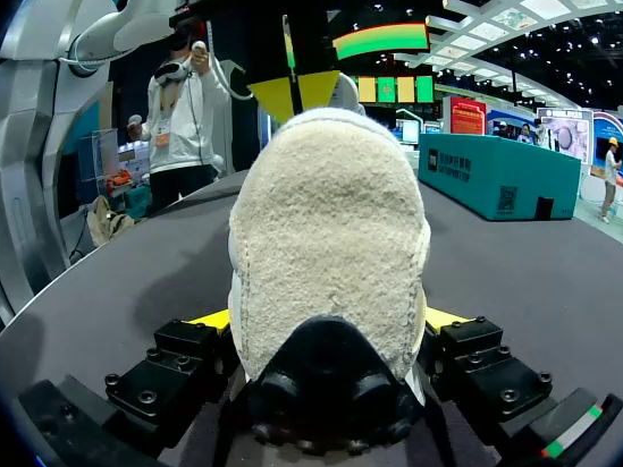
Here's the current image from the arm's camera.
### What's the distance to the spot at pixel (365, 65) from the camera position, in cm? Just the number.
559.3

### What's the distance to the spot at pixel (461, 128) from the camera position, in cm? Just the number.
503.2

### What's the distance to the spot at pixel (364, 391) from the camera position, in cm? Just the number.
4.7

